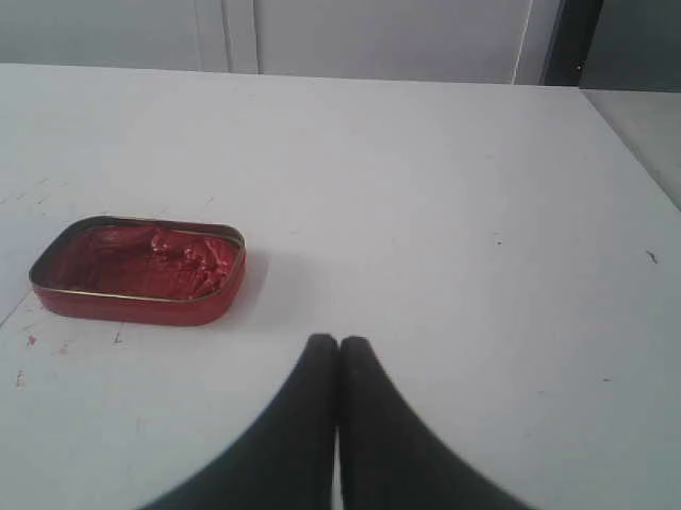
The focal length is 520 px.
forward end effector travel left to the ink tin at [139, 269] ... 228mm
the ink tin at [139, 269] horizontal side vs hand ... left
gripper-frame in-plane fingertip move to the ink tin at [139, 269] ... left: 132mm, down: 76mm
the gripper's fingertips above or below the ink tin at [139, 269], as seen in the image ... below
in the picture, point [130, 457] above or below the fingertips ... below
